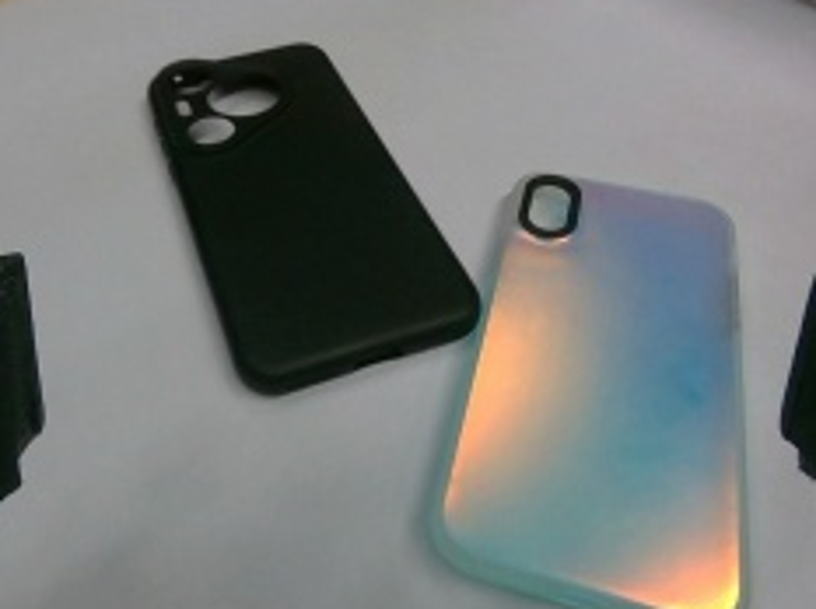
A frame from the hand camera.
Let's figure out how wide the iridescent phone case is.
Maybe 7.7 cm.
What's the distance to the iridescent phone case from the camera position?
Maybe 21.5 cm.
